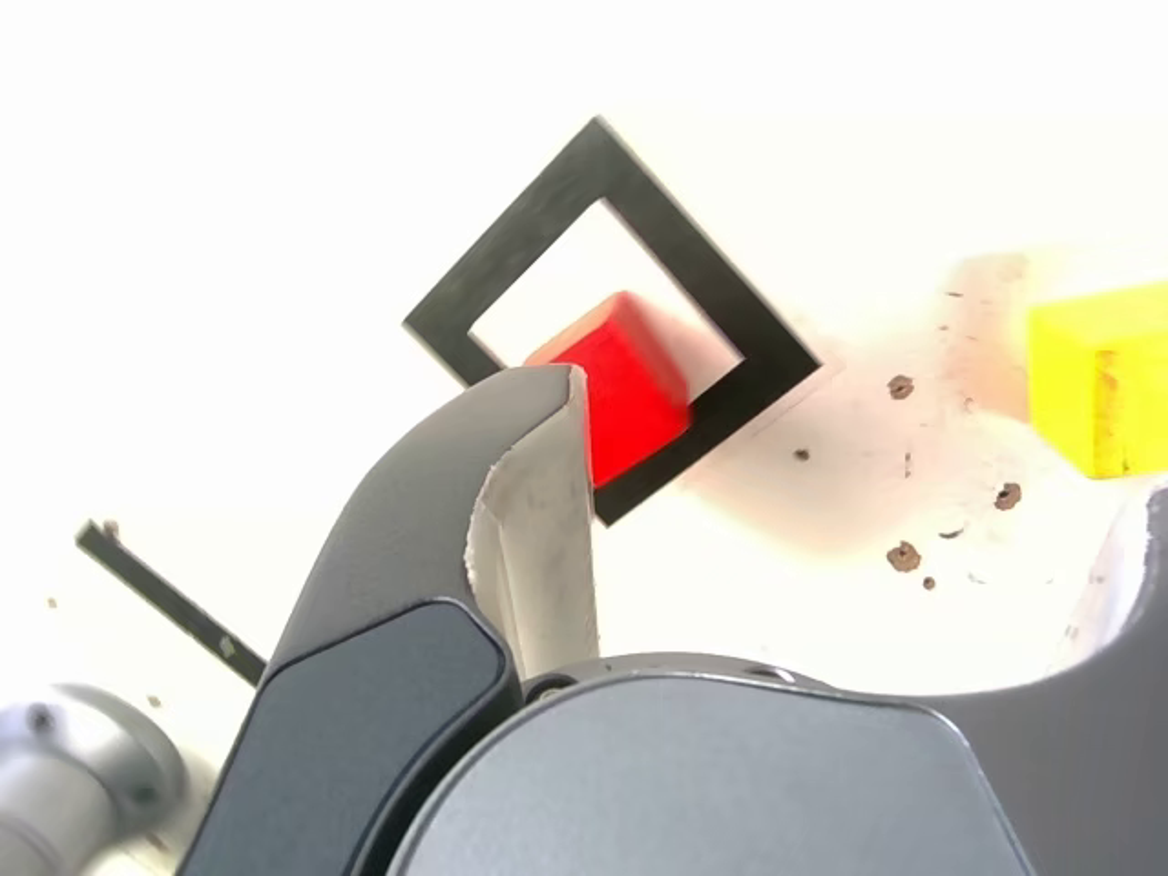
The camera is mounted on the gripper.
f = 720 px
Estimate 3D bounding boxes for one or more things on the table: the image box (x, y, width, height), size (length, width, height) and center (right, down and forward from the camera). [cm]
1. red block: [526, 292, 164, 193], [4.3, 3.4, 4.4], [1.0, -2.0, 22.2] cm

